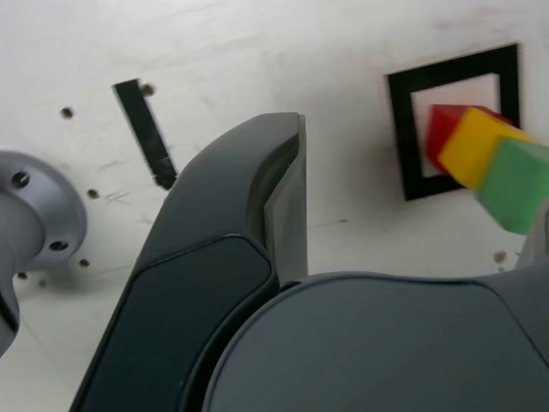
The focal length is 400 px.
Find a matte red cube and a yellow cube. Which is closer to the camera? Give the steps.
Matte red cube: at (444, 115), depth ~ 27.7 cm
Yellow cube: at (470, 149), depth ~ 24.6 cm
Compare the depths: 24.6 < 27.7
Answer: yellow cube
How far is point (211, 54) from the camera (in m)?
0.280
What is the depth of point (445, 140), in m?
0.273
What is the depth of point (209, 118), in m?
0.298
